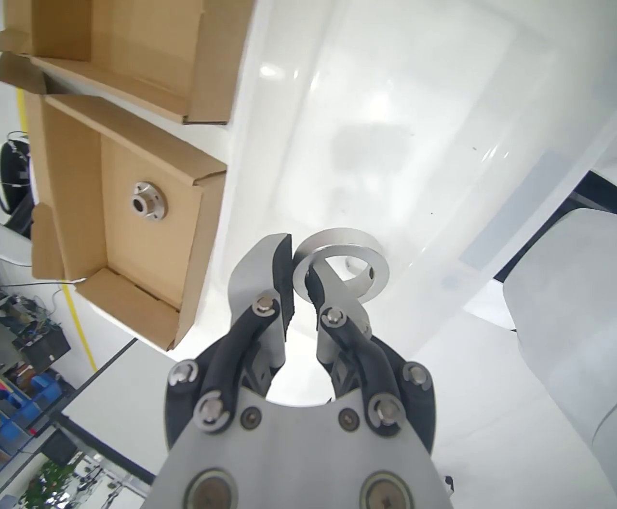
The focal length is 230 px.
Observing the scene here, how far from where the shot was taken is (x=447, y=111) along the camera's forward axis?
18.5cm

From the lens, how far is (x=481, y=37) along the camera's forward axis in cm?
15.5

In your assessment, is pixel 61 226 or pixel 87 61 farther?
pixel 61 226

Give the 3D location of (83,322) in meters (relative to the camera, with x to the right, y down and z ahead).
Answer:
(-2.309, 0.684, 2.305)

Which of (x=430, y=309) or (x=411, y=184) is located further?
(x=430, y=309)

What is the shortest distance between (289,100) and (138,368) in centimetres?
87.2

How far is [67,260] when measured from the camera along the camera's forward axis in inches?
14.42

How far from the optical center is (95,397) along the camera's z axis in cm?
60.8

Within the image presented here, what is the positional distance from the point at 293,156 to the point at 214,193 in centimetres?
9.4

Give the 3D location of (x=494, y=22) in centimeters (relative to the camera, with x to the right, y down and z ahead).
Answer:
(14.4, -17.6, 14.8)

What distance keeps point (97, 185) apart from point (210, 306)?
0.841ft

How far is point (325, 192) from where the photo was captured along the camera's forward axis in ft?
0.810

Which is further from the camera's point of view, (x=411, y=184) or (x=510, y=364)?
(x=510, y=364)

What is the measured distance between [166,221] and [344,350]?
0.341m

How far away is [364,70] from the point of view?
189 mm

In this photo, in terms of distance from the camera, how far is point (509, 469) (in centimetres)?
152.6

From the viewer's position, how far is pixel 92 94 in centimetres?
26.8
